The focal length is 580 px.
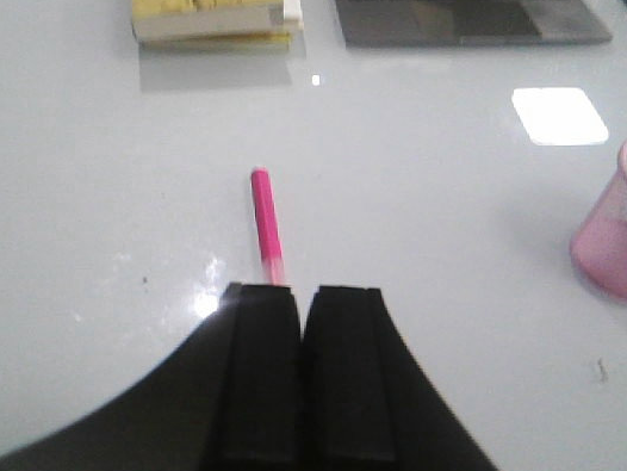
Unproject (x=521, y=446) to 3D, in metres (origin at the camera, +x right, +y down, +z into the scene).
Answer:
(0.124, 0.125, 0.362)

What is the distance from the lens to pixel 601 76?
23.75 inches

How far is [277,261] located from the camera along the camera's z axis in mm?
422

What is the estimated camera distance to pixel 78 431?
0.235ft

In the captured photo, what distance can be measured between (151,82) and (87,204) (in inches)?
6.35

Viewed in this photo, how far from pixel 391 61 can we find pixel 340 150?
0.150 m

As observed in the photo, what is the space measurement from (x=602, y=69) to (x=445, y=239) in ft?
1.009

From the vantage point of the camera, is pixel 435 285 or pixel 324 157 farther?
pixel 324 157

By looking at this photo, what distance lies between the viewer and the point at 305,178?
48.9 cm

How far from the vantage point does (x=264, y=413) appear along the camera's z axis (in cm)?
8.1

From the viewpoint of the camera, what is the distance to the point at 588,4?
2.232 ft

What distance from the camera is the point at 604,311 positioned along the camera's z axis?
0.426m

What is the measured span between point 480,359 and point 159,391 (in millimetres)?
347

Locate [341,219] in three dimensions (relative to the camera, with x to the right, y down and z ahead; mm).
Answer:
(22, -12, 462)

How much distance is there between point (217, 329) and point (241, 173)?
39.8cm

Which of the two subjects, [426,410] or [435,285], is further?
[435,285]

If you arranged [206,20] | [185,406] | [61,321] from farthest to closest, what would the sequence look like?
[206,20], [61,321], [185,406]

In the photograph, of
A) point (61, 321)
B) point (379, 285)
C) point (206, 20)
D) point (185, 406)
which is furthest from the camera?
point (206, 20)

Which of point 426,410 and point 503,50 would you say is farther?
point 503,50

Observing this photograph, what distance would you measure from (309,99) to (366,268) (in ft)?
0.661

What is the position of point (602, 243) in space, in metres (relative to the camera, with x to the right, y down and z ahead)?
(0.202, 0.005, 0.417)

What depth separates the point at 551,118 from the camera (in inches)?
21.93

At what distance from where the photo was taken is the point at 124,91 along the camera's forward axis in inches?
21.57
